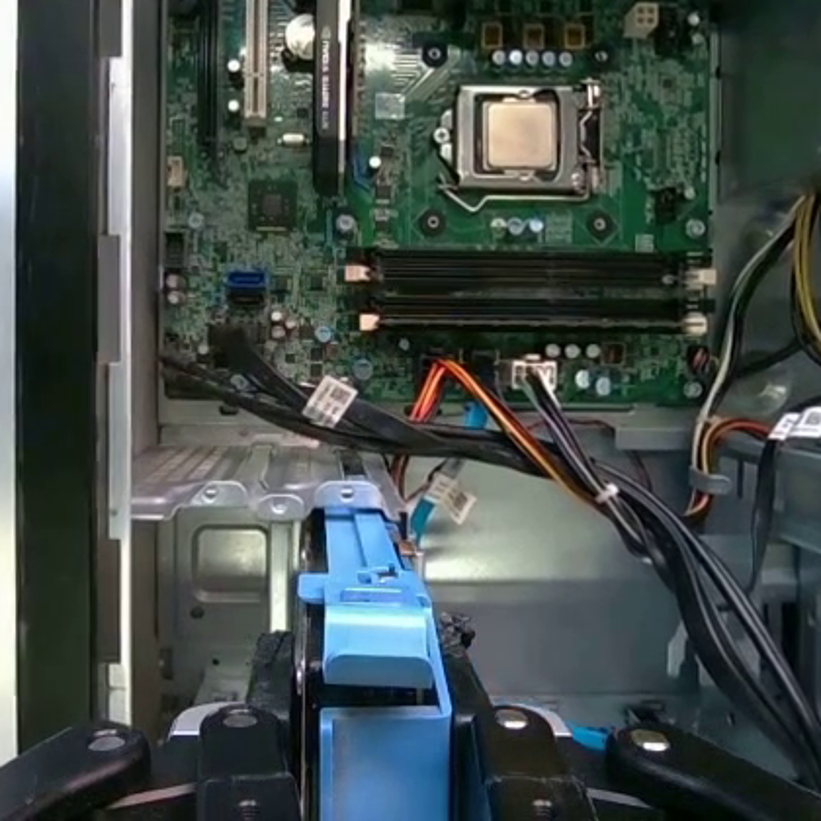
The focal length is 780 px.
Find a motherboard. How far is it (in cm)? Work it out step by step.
Location: (442, 86)
Endpoints: (167, 144), (710, 144)
Span in pixels = 710 - 167 = 543 px
True span ~ 24.4 cm
Depth = focal length * true span / span in pixels = 780 * 24.4 / 543 = 35.0 cm
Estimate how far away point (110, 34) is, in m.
0.191
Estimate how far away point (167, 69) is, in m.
0.345
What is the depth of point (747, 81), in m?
0.334
